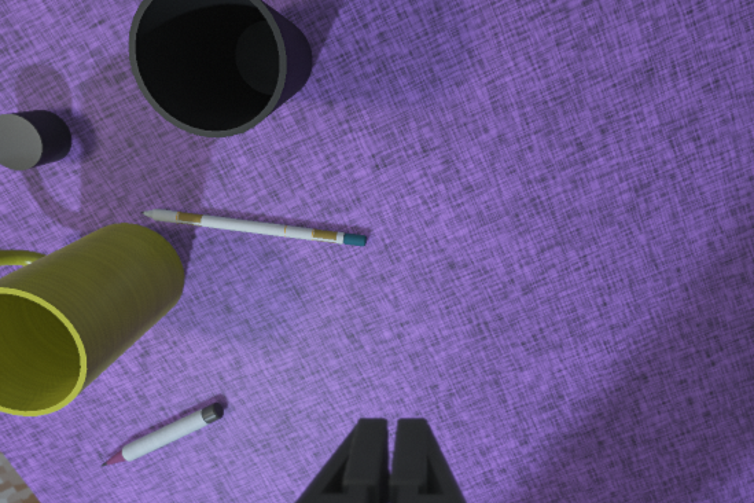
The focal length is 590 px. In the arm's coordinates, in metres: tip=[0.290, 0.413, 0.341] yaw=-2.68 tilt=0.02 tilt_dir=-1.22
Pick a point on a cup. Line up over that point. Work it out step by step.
Cup: pixel (214, 55)
Going straight down, the gripper lands at: (429, 177)
Gap right in the picture ~ -0.118 m
Gap up in the picture ~ 0.077 m
Picture right, in the arm's axes = (cos(yaw), sin(yaw)) = (cos(-2.68), sin(-2.68)) = (-0.895, -0.445)
Picture up, in the arm's axes = (-sin(yaw), cos(yaw)) = (0.445, -0.895)
Move = gap right * picture right + gap up * picture up = -0.118 * (-0.895, -0.445) + 0.077 * (0.445, -0.895) = (0.140, -0.016) m
New position = tip + move = (0.290, 0.413) + (0.140, -0.016) = (0.430, 0.397) m
Length of the move = sqrt(0.140**2 + (-0.016)**2) = 0.141 m
Lined up already (within 0.02 m)? 0.141 >= 0.02, so no
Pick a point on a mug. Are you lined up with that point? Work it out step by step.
Mug: pixel (91, 301)
Going straight down, the gripper lands at: (429, 177)
Gap right in the picture ~ -0.173 m
Gap up in the picture ~ -0.045 m
Picture right, in the arm's axes = (cos(yaw), sin(yaw)) = (cos(-2.68), sin(-2.68)) = (-0.895, -0.445)
Picture up, in the arm's axes = (-sin(yaw), cos(yaw)) = (0.445, -0.895)
Move = gap right * picture right + gap up * picture up = -0.173 * (-0.895, -0.445) + (-0.045) * (0.445, -0.895) = (0.135, 0.117) m
New position = tip + move = (0.290, 0.413) + (0.135, 0.117) = (0.425, 0.530) m
Length of the move = sqrt(0.135**2 + 0.117**2) = 0.179 m
Lined up (within 0.02 m)? 0.179 >= 0.02, so no
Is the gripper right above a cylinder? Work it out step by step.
Cylinder: pixel (32, 139)
Going straight down, the gripper lands at: (429, 177)
Gap right in the picture ~ -0.232 m
Gap up in the picture ~ 0.030 m
Picture right, in the arm's axes = (cos(yaw), sin(yaw)) = (cos(-2.68), sin(-2.68)) = (-0.895, -0.445)
Picture up, in the arm's axes = (-sin(yaw), cos(yaw)) = (0.445, -0.895)
Move = gap right * picture right + gap up * picture up = -0.232 * (-0.895, -0.445) + 0.030 * (0.445, -0.895) = (0.221, 0.076) m
New position = tip + move = (0.290, 0.413) + (0.221, 0.076) = (0.511, 0.489) m
Length of the move = sqrt(0.221**2 + 0.076**2) = 0.234 m
Lined up (within 0.02 m)? 0.234 >= 0.02, so no
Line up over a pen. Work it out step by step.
Pen: pixel (256, 227)
Going straight down, the gripper lands at: (429, 177)
Gap right in the picture ~ -0.113 m
Gap up in the picture ~ -0.030 m
Picture right, in the arm's axes = (cos(yaw), sin(yaw)) = (cos(-2.68), sin(-2.68)) = (-0.895, -0.445)
Picture up, in the arm's axes = (-sin(yaw), cos(yaw)) = (0.445, -0.895)
Move = gap right * picture right + gap up * picture up = -0.113 * (-0.895, -0.445) + (-0.030) * (0.445, -0.895) = (0.088, 0.077) m
New position = tip + move = (0.290, 0.413) + (0.088, 0.077) = (0.378, 0.490) m
Length of the move = sqrt(0.088**2 + 0.077**2) = 0.117 m
Lined up already (within 0.02 m)? 0.117 >= 0.02, so no
